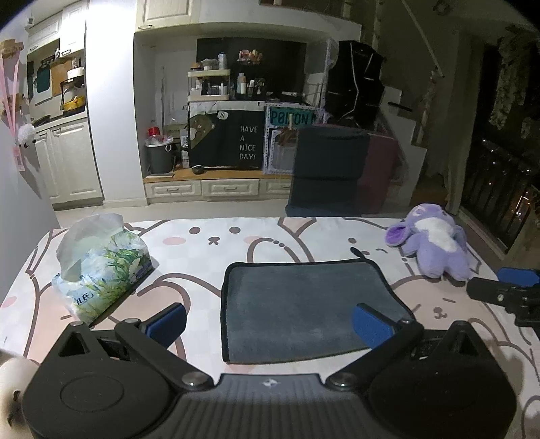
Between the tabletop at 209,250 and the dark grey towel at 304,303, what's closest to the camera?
the dark grey towel

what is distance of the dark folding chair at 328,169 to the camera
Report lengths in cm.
about 117 centimetres

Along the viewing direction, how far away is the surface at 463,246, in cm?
about 52 centimetres

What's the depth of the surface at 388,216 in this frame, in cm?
about 219 centimetres

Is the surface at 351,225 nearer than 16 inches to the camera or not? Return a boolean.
false

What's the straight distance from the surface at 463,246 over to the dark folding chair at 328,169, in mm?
about 787 millimetres

